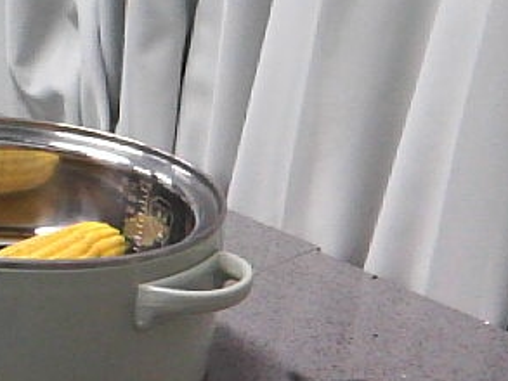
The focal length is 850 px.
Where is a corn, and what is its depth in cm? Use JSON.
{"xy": [85, 238], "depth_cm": 54.7}
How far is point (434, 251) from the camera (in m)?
0.770
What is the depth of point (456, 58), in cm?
72.0
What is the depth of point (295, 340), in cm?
65.7
